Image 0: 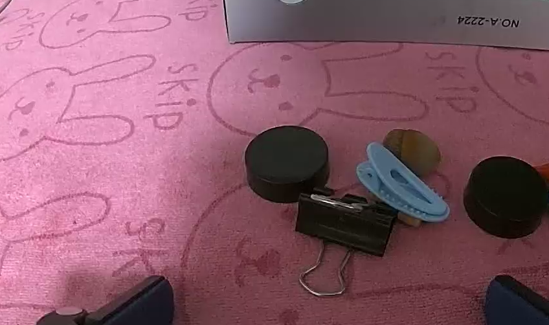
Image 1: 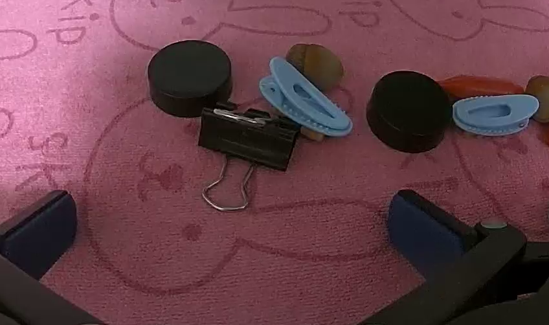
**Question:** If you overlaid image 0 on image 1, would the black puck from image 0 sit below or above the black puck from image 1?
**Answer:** below

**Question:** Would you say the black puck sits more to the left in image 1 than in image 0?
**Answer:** yes

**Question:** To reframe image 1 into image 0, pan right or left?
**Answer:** left

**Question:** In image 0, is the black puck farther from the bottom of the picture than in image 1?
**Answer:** no

